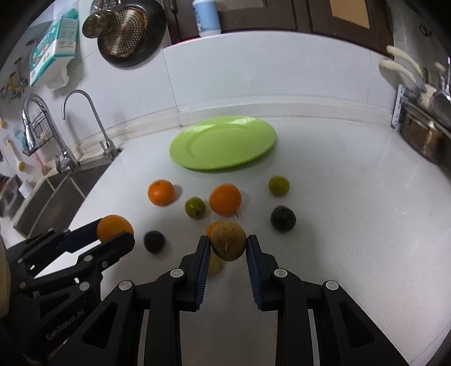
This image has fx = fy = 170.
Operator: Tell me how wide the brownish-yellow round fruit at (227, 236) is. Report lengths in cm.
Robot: 2.3
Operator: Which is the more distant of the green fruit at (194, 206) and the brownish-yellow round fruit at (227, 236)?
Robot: green fruit
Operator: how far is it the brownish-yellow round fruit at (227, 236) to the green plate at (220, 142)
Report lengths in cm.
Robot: 27.9
